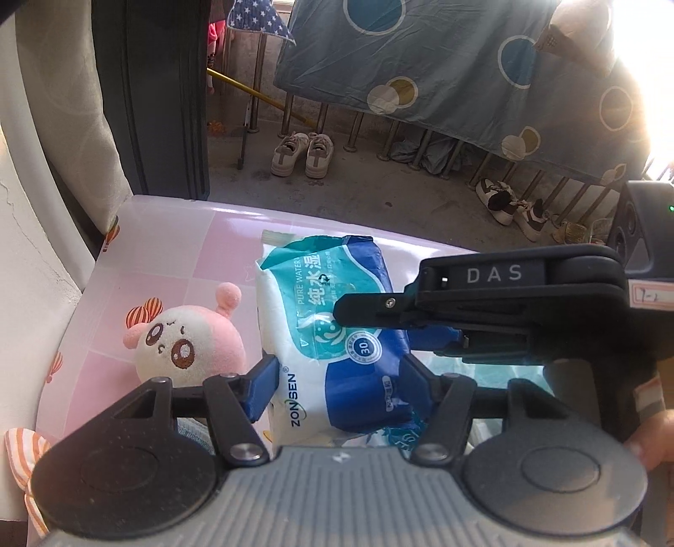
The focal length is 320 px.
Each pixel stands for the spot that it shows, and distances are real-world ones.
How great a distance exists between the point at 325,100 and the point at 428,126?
1.352ft

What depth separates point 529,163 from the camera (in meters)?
1.102

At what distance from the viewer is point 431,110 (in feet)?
3.377

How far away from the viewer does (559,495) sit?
3.8cm

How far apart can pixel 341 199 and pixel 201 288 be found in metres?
0.846

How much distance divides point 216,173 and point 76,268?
2.823 feet

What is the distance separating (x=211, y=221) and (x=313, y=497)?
0.352 meters

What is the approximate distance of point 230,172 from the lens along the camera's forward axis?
1.029 m

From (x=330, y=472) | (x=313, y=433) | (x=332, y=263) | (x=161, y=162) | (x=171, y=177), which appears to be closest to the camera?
(x=330, y=472)

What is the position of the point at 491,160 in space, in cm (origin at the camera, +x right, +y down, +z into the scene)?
(68.5, -57.0, 121.0)

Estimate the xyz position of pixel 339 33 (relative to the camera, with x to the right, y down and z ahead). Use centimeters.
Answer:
(0.0, -87.1, 81.8)

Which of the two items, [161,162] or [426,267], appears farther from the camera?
[161,162]

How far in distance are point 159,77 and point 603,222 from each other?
1.944m

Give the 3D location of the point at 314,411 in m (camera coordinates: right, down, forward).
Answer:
(-0.011, 0.056, 0.133)

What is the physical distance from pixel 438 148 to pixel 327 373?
131.1 cm

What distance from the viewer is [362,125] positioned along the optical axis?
3.987 feet

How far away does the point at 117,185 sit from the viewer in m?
0.289

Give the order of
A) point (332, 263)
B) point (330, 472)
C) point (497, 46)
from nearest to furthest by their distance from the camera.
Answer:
point (330, 472) → point (332, 263) → point (497, 46)

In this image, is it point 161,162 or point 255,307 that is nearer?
point 255,307

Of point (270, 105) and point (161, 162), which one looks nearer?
point (161, 162)

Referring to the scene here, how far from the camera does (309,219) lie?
0.376m

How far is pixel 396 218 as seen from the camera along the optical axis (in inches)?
42.26

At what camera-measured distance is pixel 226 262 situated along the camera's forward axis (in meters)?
0.319
